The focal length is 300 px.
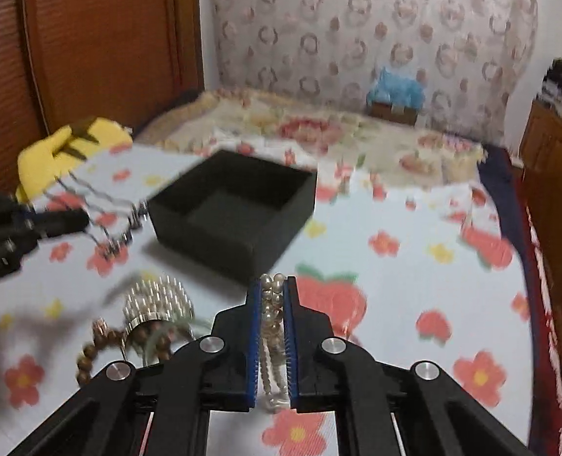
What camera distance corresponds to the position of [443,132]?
1.791 m

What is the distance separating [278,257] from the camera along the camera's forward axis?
0.952ft

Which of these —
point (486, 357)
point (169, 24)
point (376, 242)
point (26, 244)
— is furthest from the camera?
point (169, 24)

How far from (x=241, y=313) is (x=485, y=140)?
2209 millimetres

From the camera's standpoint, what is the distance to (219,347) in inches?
3.16

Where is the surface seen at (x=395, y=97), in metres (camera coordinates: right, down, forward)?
(0.757, -0.841, 1.733)

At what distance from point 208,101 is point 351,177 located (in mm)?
854

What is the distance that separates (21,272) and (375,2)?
2136 millimetres

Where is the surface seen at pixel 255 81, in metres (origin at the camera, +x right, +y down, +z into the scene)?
(-0.193, -1.132, 2.140)

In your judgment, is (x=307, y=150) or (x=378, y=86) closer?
(x=307, y=150)

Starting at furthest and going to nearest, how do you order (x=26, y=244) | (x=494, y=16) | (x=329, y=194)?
(x=494, y=16), (x=329, y=194), (x=26, y=244)

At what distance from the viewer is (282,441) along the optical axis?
169 mm

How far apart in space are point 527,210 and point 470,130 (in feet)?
3.633

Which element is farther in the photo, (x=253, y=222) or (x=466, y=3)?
(x=466, y=3)

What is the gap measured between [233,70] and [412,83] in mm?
1363

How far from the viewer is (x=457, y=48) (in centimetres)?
143.0

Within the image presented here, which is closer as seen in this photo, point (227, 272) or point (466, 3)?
point (227, 272)

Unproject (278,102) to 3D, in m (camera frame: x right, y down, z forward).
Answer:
(-0.012, -0.615, 1.395)

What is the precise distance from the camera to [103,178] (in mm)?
413

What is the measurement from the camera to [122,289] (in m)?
0.262

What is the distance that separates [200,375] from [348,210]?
30.6cm

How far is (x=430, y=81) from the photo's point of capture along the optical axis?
1.656 m

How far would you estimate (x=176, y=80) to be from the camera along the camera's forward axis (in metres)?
1.270
